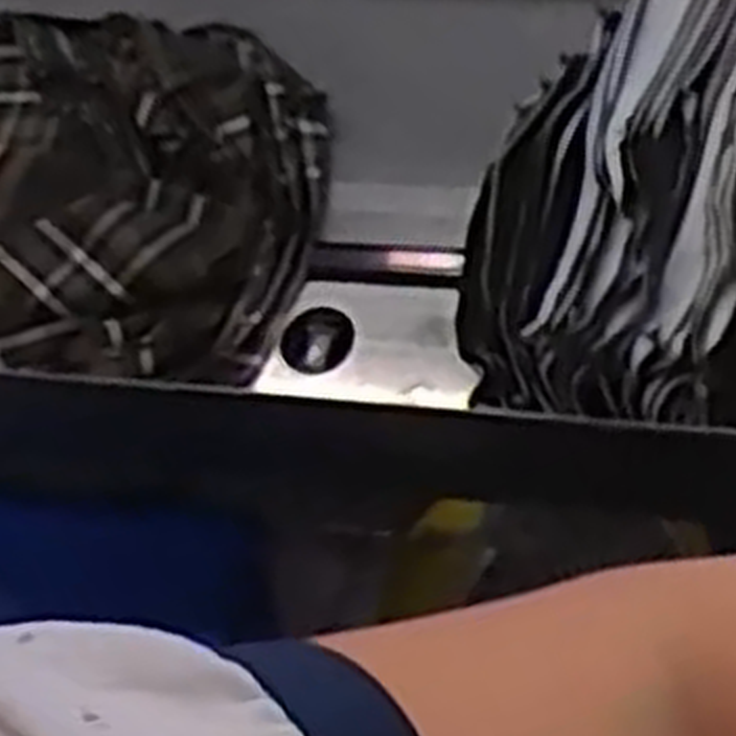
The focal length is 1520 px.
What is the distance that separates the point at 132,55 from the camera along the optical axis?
0.834 meters

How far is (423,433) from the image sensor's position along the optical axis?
628 millimetres

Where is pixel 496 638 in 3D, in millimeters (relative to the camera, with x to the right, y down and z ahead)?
(28, 59, 327)

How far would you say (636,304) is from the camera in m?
0.631

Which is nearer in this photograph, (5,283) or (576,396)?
(576,396)

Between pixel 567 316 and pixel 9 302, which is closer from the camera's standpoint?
pixel 567 316

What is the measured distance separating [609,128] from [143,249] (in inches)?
9.50

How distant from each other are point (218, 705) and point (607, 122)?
0.454 metres

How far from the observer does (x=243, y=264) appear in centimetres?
77.6

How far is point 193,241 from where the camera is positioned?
77.3 cm

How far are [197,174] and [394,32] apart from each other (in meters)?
0.152

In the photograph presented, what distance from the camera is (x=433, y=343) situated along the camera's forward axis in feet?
2.435

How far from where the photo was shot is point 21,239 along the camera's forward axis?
0.789 meters

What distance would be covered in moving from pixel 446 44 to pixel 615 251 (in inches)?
10.62

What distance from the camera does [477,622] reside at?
33.0 cm

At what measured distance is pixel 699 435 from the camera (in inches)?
22.73

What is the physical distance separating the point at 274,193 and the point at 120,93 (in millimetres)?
102

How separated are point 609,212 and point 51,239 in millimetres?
288

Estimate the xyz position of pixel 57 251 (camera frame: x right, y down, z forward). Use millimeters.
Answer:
(-154, -57, 784)

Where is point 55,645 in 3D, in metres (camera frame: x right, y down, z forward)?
(-0.060, 0.053, 0.292)

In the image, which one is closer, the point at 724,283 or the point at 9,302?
the point at 724,283
